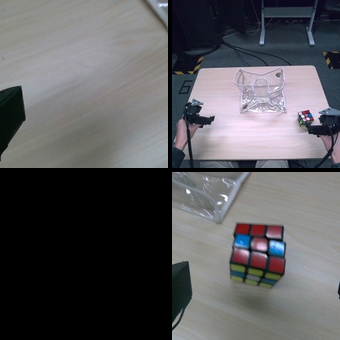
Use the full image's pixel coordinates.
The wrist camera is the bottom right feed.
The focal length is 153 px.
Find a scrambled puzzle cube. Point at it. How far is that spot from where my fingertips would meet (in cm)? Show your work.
Where the fingertips would meet: pixel (262, 264), depth ~ 11.2 cm
Scrambled puzzle cube: pixel (258, 255), depth ~ 15.7 cm
Ahead = object depth - fingertip depth = 15.7 - 11.2 = 4.5 cm
Right of the fingertips ~ -0.1 cm
Down from the fingertips ~ -0.7 cm
Straight-line distance = sqrt(ahead**2 + right**2 + down**2) = sqrt(4.5**2 + (-0.1)**2 + (-0.7)**2) = 4.6 cm
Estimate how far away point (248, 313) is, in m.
0.19
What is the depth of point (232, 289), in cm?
20.1
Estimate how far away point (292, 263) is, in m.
0.22
